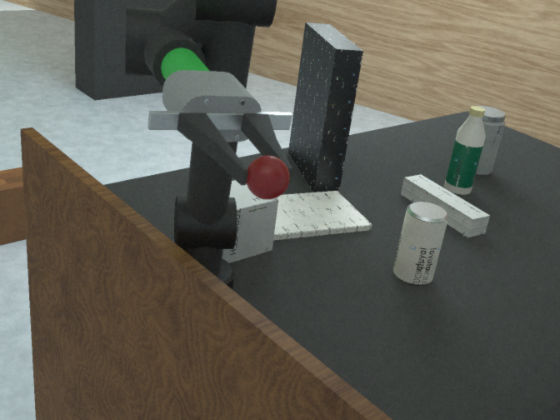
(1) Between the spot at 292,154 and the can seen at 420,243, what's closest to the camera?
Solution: the can seen at 420,243
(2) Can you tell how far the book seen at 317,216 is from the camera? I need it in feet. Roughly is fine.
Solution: about 4 feet
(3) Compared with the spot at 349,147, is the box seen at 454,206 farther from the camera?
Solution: no
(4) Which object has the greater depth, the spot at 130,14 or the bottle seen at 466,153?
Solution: the bottle seen at 466,153
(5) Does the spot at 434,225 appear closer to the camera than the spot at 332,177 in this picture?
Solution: yes
